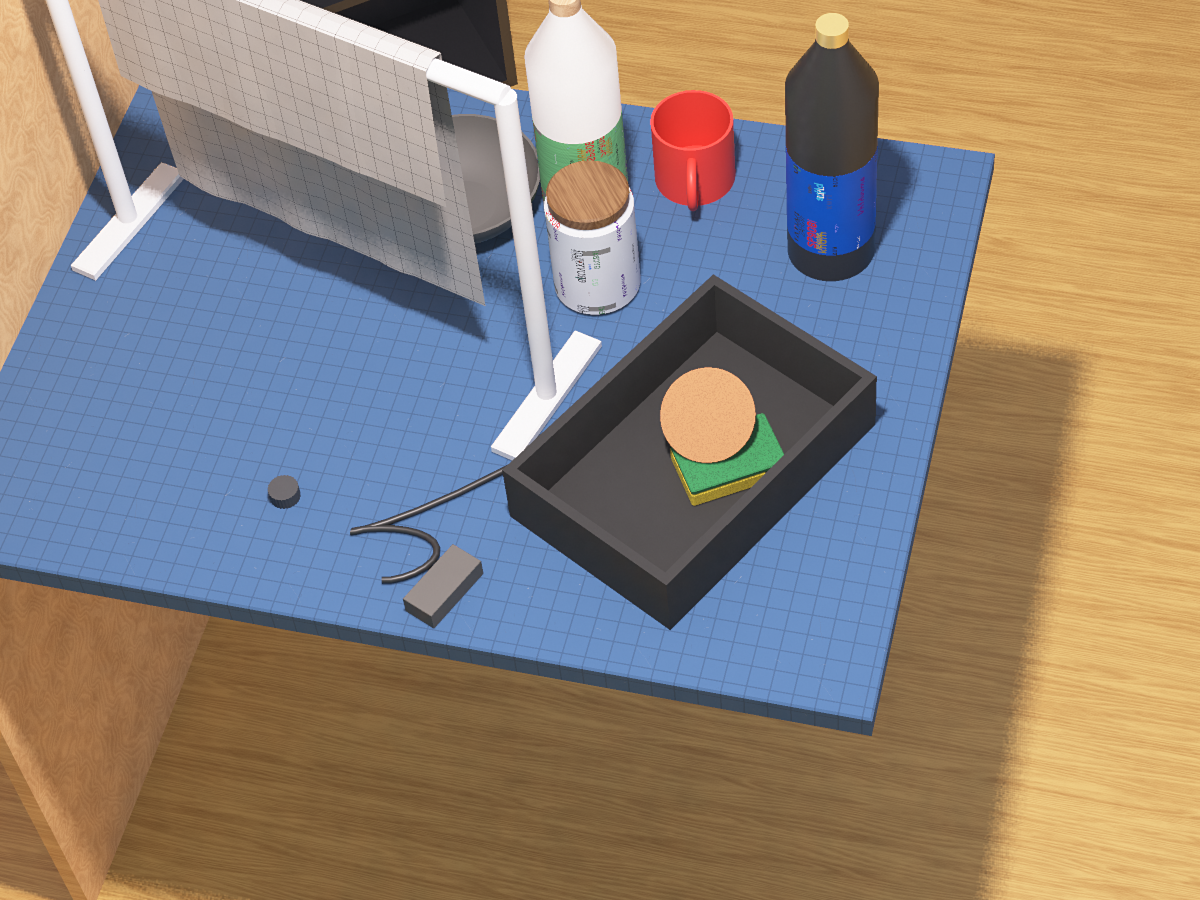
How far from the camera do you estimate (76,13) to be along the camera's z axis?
259.4 cm

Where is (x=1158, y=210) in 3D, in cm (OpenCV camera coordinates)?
(78.0, -33.4, 356.0)

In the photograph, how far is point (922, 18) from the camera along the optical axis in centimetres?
381.5

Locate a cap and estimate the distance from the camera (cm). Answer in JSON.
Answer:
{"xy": [284, 492], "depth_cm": 242.0}

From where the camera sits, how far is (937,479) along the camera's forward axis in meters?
3.316

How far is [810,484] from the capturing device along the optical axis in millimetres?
2391

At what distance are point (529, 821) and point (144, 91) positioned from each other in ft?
3.199

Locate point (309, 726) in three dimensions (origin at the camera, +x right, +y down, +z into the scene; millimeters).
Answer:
(-360, 343, 3161)

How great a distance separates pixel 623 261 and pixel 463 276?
16.6 cm

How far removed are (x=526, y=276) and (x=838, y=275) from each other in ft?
1.234

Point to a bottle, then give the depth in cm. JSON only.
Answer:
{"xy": [831, 156], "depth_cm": 239.9}

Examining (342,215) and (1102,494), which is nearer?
(342,215)

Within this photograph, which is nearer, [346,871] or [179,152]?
[179,152]

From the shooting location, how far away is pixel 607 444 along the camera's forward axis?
244.2 centimetres

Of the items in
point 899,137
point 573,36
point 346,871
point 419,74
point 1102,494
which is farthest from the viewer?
point 899,137

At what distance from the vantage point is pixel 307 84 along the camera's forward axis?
2.261 metres

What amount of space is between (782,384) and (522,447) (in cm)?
26.0

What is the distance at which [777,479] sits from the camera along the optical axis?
91.49 inches

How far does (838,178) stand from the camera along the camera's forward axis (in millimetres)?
2424
